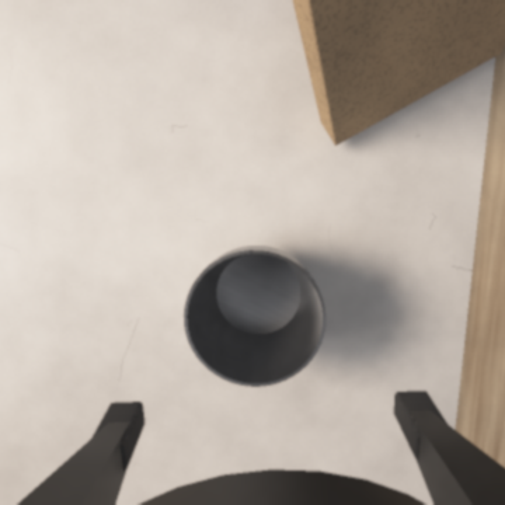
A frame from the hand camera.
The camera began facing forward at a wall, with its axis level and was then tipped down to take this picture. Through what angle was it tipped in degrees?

About 80 deg.

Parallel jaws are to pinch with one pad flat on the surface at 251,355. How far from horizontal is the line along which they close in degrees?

About 11 deg.

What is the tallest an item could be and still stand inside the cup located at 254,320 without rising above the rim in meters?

About 0.044 m.

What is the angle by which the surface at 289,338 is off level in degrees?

About 75 deg.

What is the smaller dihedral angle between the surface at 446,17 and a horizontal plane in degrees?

About 63 deg.

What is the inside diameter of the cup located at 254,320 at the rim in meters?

About 0.061 m.

